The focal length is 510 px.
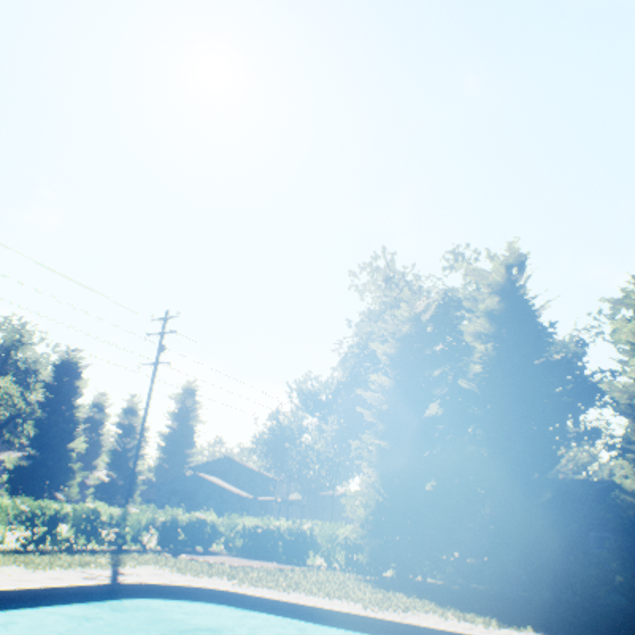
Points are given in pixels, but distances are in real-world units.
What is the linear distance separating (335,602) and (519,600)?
7135 mm

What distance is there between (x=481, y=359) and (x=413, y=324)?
4.43 metres

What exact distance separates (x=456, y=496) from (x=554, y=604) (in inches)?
182

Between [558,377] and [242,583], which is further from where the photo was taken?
[558,377]

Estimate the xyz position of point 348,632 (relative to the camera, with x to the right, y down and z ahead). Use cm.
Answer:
(74, 734, 1122)

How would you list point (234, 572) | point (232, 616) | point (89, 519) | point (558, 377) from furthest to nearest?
1. point (558, 377)
2. point (89, 519)
3. point (234, 572)
4. point (232, 616)

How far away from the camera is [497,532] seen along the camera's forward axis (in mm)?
17308

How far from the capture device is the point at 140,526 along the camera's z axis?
22506 mm

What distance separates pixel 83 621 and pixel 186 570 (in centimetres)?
473

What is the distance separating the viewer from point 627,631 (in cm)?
1183

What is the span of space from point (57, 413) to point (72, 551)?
3180 centimetres

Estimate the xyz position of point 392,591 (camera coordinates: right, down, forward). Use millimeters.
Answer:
(2426, 8765, 15448)

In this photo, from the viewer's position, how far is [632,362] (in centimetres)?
1690

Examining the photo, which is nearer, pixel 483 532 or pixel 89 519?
pixel 483 532

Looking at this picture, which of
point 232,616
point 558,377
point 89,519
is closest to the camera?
point 232,616

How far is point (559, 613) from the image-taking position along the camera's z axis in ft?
44.7

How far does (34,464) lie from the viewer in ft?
148

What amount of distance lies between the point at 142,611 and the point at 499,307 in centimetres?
1601

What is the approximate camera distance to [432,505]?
18.4 meters

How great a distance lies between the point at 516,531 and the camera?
16.1 meters

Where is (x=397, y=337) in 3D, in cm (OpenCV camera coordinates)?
(355, 98, 2199)

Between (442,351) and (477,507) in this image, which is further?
(442,351)

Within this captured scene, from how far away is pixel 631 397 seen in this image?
17.4 meters
